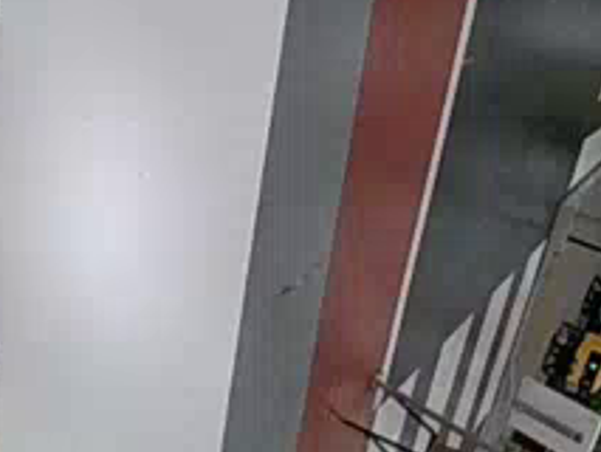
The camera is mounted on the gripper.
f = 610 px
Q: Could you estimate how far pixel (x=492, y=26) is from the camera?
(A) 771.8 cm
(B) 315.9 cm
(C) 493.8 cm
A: (B) 315.9 cm
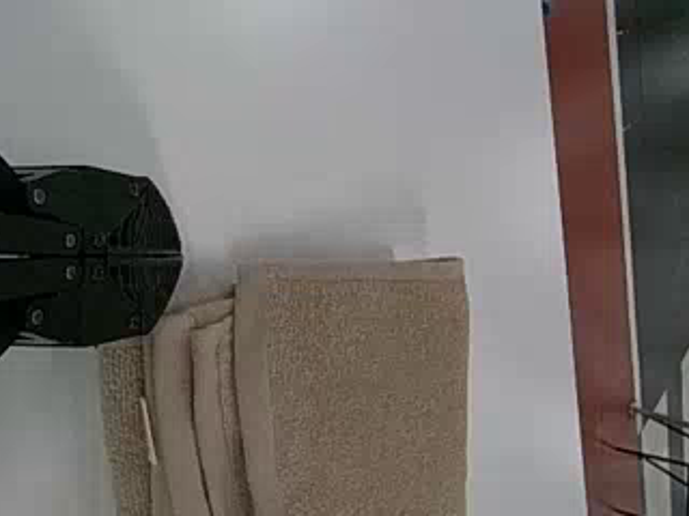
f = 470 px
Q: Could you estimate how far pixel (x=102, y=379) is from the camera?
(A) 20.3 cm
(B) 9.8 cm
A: (A) 20.3 cm
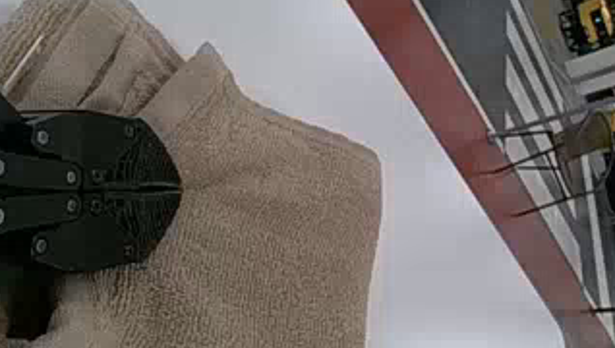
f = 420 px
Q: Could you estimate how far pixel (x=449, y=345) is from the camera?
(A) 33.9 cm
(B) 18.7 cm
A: (A) 33.9 cm
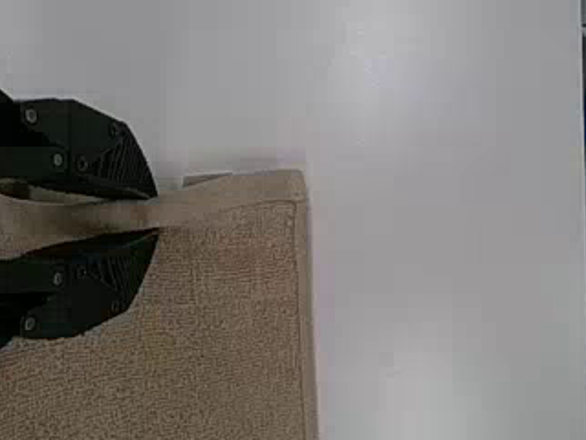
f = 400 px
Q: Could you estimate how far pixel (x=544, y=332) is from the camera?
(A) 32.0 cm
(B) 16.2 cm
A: (A) 32.0 cm
